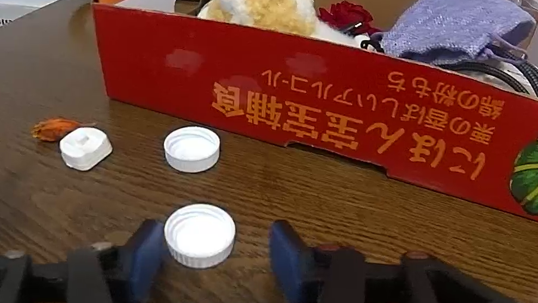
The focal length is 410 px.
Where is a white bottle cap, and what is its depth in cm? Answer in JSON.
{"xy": [199, 232], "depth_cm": 16.8}
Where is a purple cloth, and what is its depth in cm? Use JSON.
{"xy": [455, 23], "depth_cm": 19.4}
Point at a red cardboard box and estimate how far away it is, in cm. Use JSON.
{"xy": [351, 115], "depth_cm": 19.7}
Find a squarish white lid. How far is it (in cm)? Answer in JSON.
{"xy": [86, 147], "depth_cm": 21.9}
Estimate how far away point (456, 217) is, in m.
0.181
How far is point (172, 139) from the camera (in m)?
0.224
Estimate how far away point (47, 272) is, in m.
0.087
